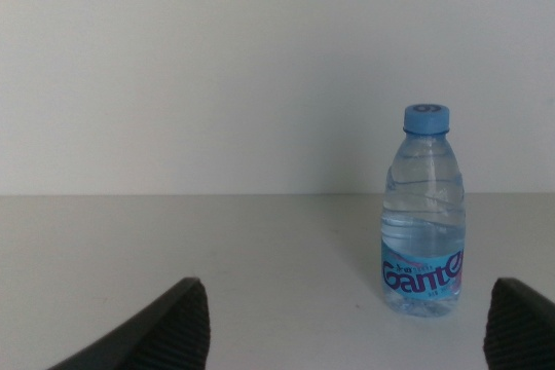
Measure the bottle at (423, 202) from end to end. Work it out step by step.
True span ~ 16.4 cm
Edge pixels: (423, 104), (423, 316)
Apparent span = 316 - 104 = 212 px
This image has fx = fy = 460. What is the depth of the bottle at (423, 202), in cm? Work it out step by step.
Distance = focal length * true span / apparent span = 460 * 16.4 / 212 = 35.6 cm
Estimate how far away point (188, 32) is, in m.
0.513
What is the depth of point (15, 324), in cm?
38.1
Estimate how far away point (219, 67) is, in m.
0.528
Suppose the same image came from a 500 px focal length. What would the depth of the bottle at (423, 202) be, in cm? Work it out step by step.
Distance = focal length * true span / apparent span = 500 * 16.4 / 212 = 38.7 cm
